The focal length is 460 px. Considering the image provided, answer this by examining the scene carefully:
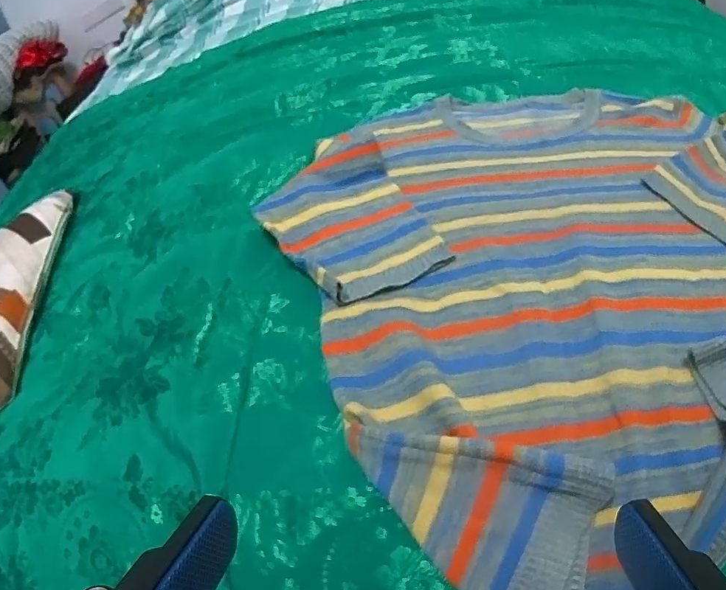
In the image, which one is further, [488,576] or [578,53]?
[578,53]

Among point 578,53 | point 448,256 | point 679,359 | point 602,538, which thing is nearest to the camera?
point 602,538

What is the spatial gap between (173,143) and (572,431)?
63.7 centimetres

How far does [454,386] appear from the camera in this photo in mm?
260

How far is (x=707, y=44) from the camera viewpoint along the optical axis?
48.2 cm

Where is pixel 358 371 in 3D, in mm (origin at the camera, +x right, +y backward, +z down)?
(-3, -281, 47)

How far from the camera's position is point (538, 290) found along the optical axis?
0.939ft

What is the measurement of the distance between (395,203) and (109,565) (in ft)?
1.162

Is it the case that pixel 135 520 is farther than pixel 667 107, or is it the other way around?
pixel 667 107

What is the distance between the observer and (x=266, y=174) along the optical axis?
465 millimetres

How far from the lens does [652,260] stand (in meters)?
0.275

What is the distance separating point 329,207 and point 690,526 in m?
0.346

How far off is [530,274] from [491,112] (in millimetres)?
231

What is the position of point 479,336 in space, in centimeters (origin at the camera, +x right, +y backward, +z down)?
(7.2, -27.6, 2.5)

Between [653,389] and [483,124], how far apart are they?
313 millimetres

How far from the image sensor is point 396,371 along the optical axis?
0.893 feet

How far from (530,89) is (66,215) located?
0.632 m

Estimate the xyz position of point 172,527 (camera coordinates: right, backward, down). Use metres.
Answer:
(-0.129, -0.248, 0.143)

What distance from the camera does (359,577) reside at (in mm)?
208

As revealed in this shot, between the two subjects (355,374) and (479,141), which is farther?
(479,141)

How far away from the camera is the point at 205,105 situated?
679 millimetres

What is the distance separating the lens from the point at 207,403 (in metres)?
0.301

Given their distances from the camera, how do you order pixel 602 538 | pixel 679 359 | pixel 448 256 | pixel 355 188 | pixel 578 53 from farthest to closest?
pixel 578 53 > pixel 355 188 > pixel 448 256 > pixel 679 359 > pixel 602 538
